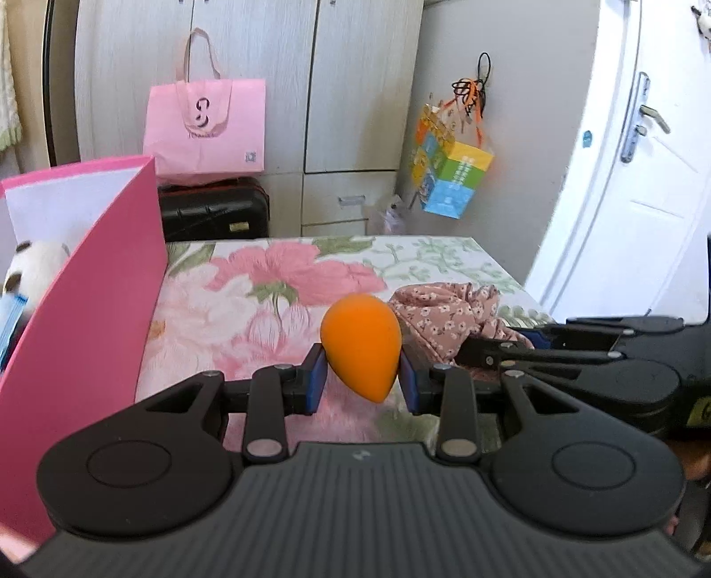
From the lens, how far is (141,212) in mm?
210

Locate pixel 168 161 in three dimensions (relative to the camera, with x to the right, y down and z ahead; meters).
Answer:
(-0.462, -0.272, 0.674)

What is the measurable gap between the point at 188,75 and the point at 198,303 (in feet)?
2.524

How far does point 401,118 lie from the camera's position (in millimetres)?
1023

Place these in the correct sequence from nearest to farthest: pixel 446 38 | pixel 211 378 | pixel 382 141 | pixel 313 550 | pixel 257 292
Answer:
1. pixel 313 550
2. pixel 211 378
3. pixel 257 292
4. pixel 446 38
5. pixel 382 141

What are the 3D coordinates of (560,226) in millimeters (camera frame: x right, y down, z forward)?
(414, -96, 589)

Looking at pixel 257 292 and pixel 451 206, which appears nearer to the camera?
pixel 257 292

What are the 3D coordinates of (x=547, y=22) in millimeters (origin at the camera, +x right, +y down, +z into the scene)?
(394, -526, 455)

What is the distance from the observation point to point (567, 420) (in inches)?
2.39

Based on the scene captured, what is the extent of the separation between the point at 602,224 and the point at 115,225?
0.854m

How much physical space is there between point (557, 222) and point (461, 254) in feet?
1.136

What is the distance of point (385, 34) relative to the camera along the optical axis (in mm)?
825

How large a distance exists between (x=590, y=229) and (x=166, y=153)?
1.010 metres

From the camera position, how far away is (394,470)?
54 mm

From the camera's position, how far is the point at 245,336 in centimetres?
23.4

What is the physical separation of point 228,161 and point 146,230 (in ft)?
1.901

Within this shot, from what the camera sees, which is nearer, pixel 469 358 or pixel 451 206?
pixel 469 358

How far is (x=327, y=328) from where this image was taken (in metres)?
0.147

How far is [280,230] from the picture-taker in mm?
1089

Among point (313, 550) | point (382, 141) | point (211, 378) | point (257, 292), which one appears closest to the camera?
point (313, 550)

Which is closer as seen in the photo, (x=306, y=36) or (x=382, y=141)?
(x=306, y=36)

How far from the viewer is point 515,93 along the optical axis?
0.599m

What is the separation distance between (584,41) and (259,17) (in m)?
0.784
